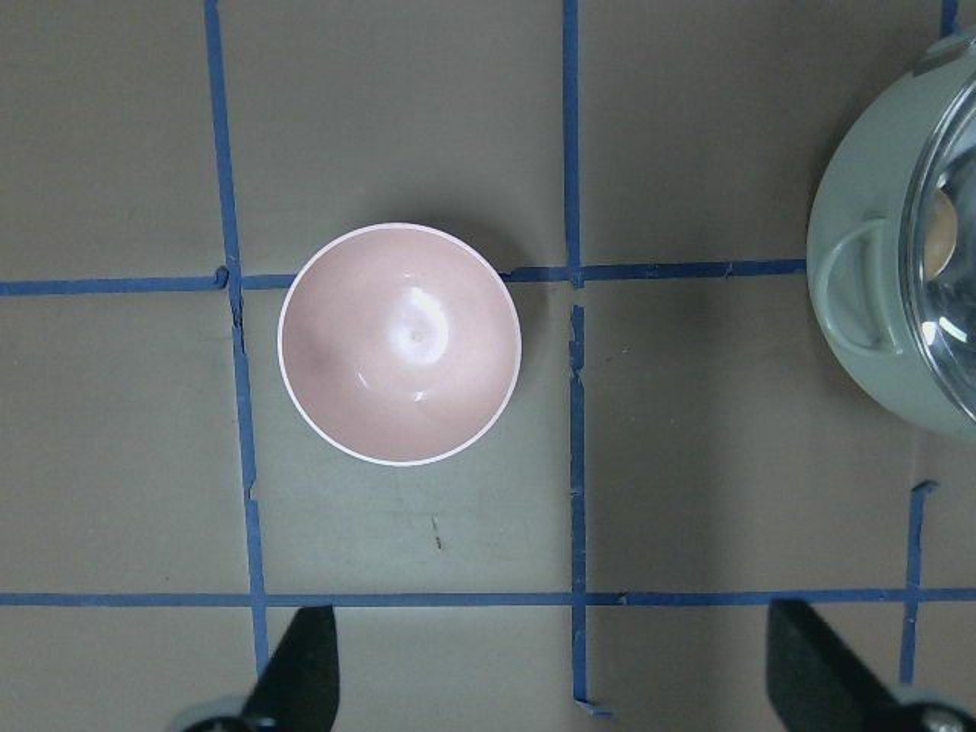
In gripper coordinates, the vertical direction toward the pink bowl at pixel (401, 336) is up.
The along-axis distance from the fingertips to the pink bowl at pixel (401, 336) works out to 33.3 centimeters.
